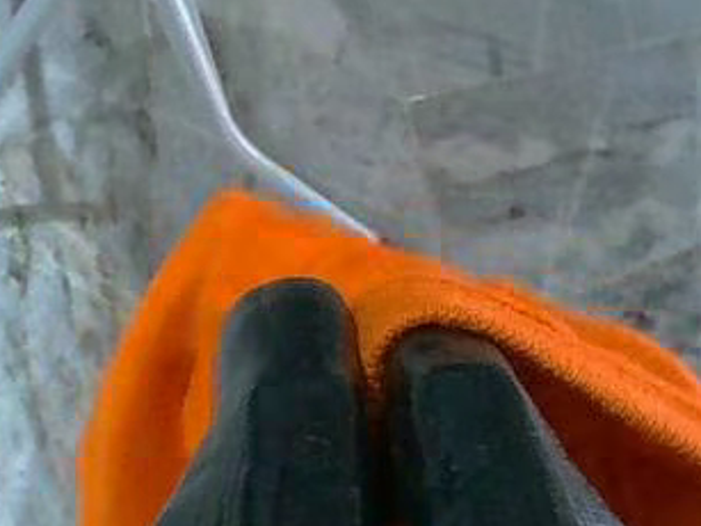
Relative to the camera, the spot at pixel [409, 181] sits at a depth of 105.4 cm.
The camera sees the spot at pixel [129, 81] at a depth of 100.8 cm.
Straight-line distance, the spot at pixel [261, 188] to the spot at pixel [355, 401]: 91.9 cm.
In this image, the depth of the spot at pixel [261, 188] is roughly 98.2 cm.
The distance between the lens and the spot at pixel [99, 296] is 85.3 cm.
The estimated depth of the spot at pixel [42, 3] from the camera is 67.9 cm.
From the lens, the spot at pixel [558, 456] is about 6.8 cm away.
